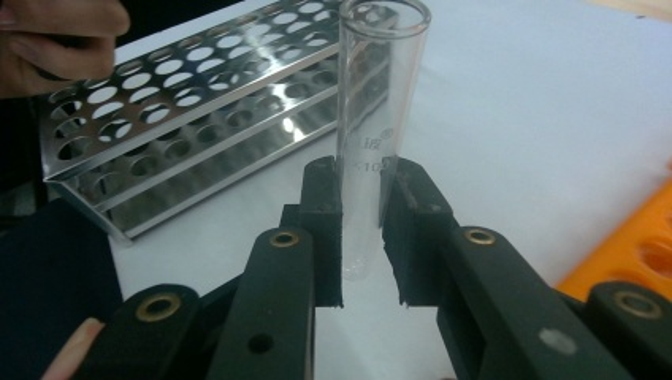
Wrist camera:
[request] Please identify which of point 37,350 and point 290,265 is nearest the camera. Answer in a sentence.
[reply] From the camera's viewpoint, the closer of point 37,350 and point 290,265 is point 290,265.
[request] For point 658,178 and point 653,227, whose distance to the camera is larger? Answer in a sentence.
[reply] Looking at point 658,178 and point 653,227, the one further back is point 658,178.
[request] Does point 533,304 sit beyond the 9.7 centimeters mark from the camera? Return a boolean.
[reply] false
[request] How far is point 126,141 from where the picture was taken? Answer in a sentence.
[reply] As far as I can tell, point 126,141 is 19.2 centimeters from the camera.
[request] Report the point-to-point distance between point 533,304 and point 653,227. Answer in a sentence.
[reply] The 3D distance between point 533,304 and point 653,227 comes to 13.2 centimeters.
